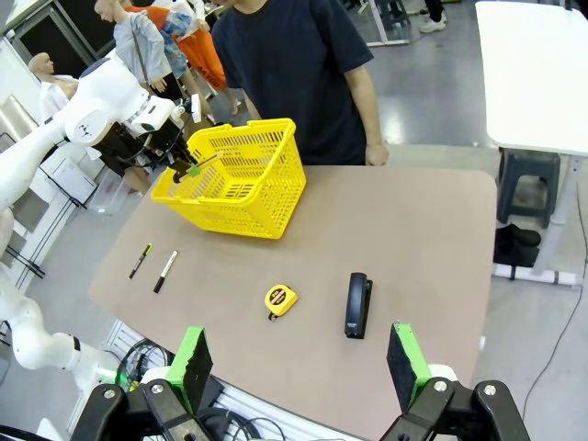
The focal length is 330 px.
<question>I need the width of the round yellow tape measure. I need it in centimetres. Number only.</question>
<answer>5.9</answer>
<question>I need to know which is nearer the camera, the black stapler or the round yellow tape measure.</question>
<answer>black stapler</answer>
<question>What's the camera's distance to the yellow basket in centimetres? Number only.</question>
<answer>65.3</answer>
